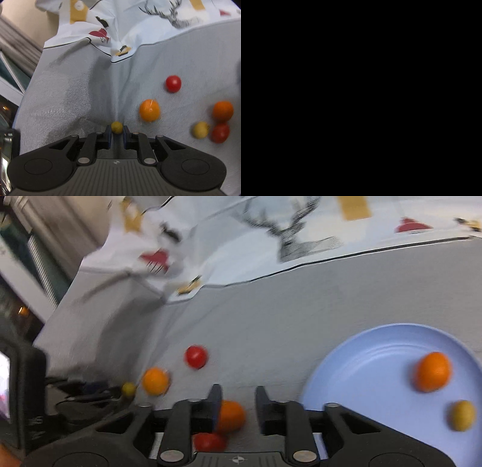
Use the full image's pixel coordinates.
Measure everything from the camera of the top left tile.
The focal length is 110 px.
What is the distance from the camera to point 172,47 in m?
0.248

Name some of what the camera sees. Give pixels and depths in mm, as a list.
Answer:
- light orange round fruit (149, 110): 178 mm
- pale yellow fruit (200, 130): 128 mm
- small round yellow fruit (117, 127): 218 mm
- grey cloth-covered worktop (67, 93): 148 mm
- bright red round tomato (173, 83): 186 mm

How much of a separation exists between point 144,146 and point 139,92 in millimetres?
171

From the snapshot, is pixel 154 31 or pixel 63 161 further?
pixel 154 31

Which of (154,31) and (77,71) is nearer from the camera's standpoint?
(77,71)

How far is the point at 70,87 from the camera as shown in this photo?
155 millimetres

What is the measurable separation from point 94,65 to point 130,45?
0.207 m

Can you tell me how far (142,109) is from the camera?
0.185 m

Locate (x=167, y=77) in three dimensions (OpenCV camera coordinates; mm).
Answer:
(95, -44, 195)

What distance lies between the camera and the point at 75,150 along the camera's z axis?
0.082m

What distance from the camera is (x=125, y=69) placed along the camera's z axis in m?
0.299

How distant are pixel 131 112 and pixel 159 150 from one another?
0.149 m

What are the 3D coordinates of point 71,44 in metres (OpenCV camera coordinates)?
(-0.107, -0.131, 0.218)

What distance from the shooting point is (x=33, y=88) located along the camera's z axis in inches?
5.65

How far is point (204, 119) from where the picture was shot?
14.7cm

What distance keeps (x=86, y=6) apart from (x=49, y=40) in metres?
0.142

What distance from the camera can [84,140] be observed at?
0.095m

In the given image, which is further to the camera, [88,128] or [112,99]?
[112,99]
